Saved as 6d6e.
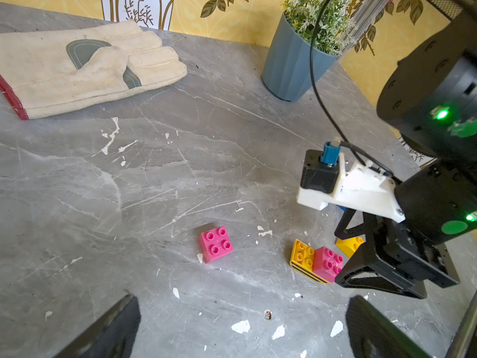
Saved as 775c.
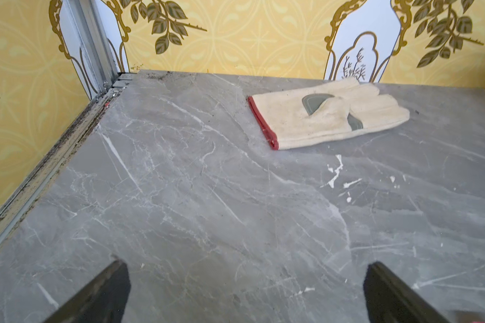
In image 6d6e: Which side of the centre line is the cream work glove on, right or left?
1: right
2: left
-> 2
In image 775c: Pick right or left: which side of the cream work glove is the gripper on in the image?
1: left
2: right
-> 1
